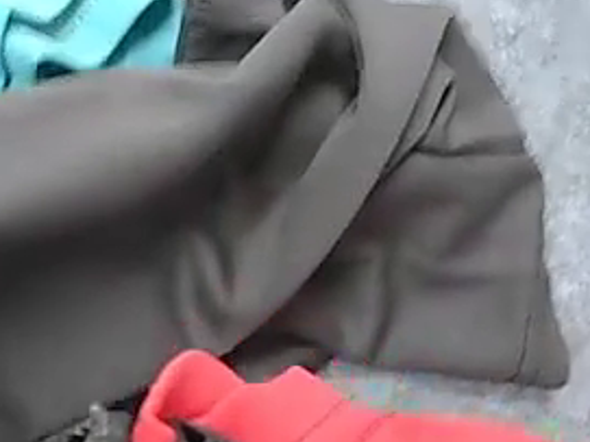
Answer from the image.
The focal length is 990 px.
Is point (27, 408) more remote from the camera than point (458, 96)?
nope
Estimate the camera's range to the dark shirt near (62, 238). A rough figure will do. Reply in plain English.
It's 20 cm away.
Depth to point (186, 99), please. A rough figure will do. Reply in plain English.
The camera is 22 cm from point (186, 99).
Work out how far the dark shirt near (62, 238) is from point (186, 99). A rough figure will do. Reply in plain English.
It's about 4 cm.
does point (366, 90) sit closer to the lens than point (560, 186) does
yep
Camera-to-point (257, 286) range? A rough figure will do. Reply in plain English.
The depth is 24 cm.
